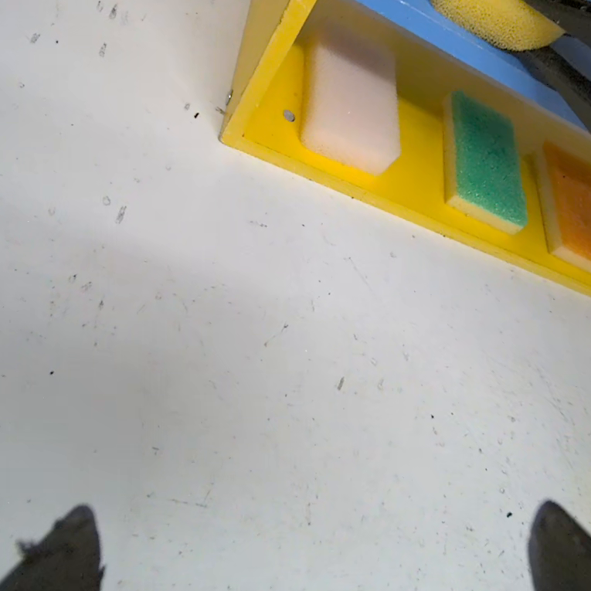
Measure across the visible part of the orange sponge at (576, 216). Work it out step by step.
Actual size ≈ 11.5 cm
Opposite edges: (563, 151), (588, 271)
Size in the image = √((588 − 563)² + (271 − 151)²) = 123 px
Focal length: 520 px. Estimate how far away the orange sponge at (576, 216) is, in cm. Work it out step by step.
Distance from the camera = focal length × actual size / size in the image = 520 × 11.5 / 123 = 48.6 cm
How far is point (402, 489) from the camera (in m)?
0.300
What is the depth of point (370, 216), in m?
0.391
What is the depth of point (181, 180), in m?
0.329
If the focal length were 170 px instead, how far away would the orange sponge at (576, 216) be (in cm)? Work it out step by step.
Distance from the camera = focal length × actual size / size in the image = 170 × 11.5 / 123 = 15.9 cm
